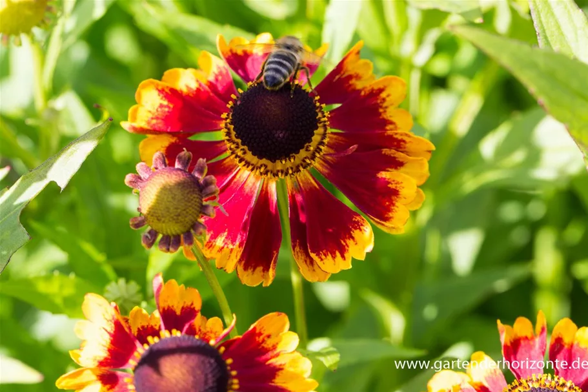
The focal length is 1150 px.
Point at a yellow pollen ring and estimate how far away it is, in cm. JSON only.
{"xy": [283, 163], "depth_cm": 23.0}
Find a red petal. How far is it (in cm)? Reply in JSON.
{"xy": [234, 219], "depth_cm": 22.5}
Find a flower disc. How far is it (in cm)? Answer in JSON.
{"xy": [171, 201], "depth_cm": 19.8}
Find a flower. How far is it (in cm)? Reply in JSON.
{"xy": [289, 152], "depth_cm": 22.4}
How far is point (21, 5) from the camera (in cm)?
24.1
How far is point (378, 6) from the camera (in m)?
0.287
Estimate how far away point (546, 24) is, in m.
0.205
